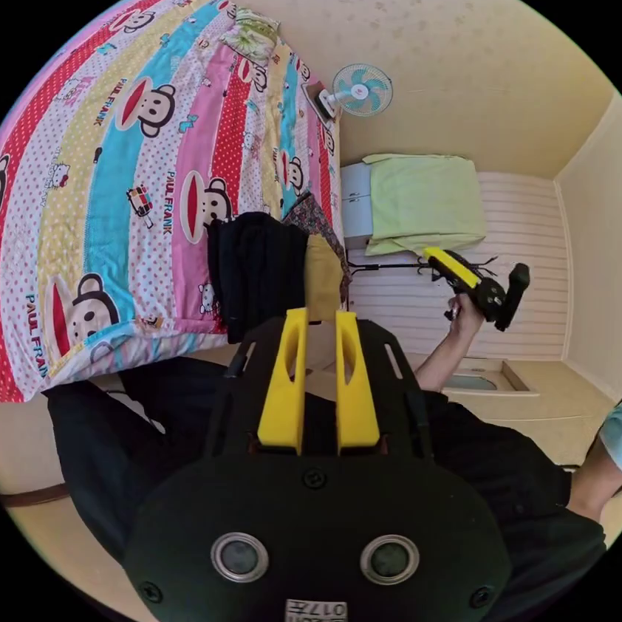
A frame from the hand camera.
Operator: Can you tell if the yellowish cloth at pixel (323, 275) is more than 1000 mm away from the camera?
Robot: nope
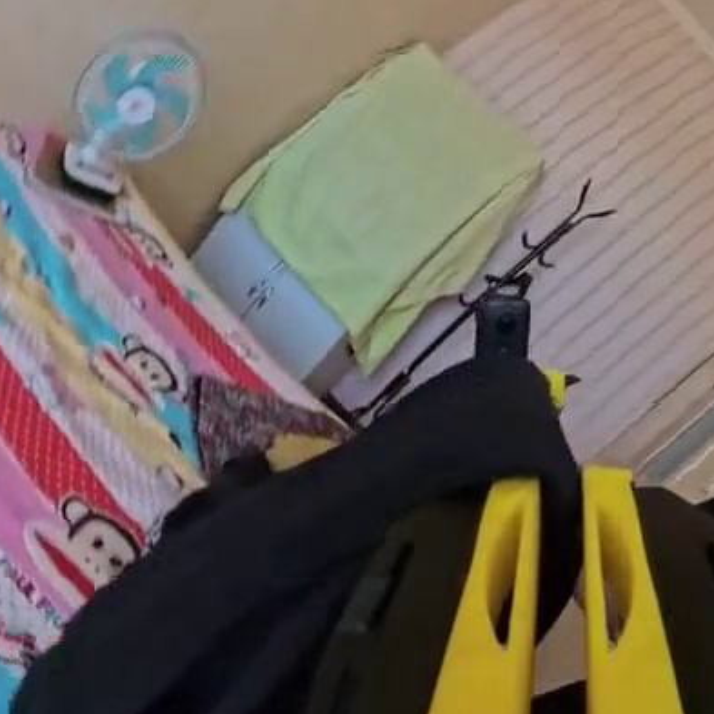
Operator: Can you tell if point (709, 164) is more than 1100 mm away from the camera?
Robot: yep
